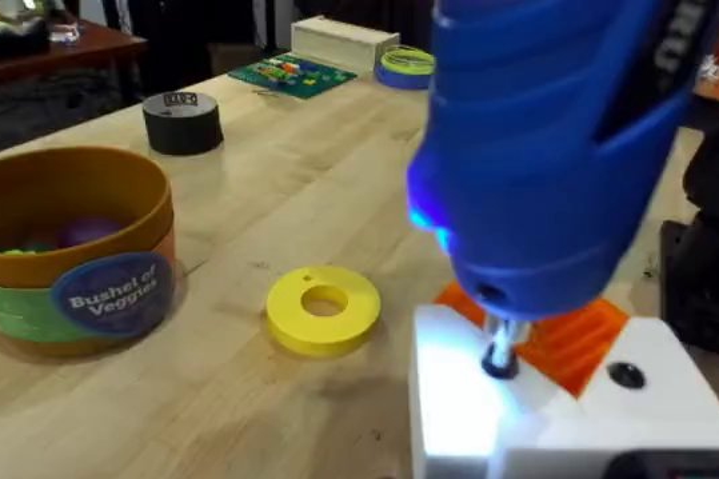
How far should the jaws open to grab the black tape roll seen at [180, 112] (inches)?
3.2 in.
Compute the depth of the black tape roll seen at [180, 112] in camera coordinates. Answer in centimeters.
58.7 cm.
